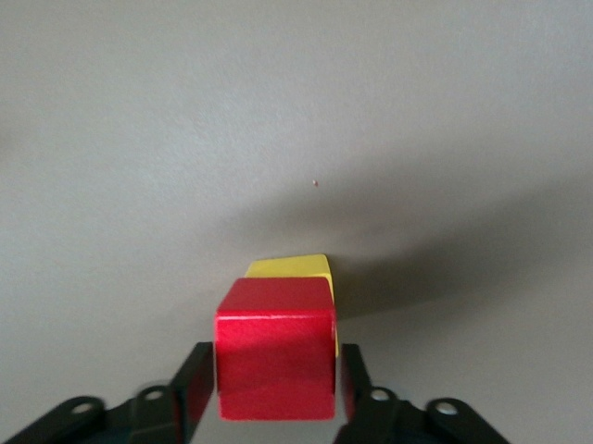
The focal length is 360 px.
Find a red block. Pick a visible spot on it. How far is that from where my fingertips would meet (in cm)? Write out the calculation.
Where the fingertips would meet: pixel (276, 361), depth ≈ 16.4 cm
Red block: pixel (274, 324), depth ≈ 14.0 cm
Ahead = object depth − fingertip depth = 14.0 − 16.4 = -2.4 cm
Right of the fingertips ≈ 0.1 cm
Down from the fingertips ≈ -2.4 cm
Straight-line distance = √(ahead² + right² + down²) = √((-2.4)² + 0.1² + (-2.4)²) = 3.4 cm
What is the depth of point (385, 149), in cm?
23.3
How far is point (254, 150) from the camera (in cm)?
23.2
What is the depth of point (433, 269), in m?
0.25
